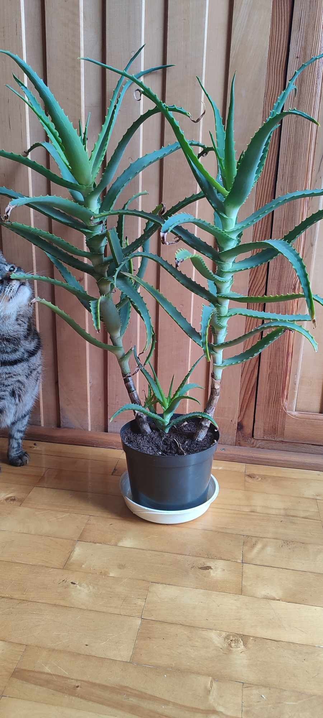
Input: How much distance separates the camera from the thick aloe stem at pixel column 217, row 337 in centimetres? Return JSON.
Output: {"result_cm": 105.6}
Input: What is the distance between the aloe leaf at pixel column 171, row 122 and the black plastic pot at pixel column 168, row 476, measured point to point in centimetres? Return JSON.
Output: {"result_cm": 63.8}
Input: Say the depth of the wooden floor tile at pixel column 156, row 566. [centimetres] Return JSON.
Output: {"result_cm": 100.9}
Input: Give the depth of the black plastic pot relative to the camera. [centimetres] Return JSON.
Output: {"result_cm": 107.8}
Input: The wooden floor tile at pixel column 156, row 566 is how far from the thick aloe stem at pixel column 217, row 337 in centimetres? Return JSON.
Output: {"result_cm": 43.9}
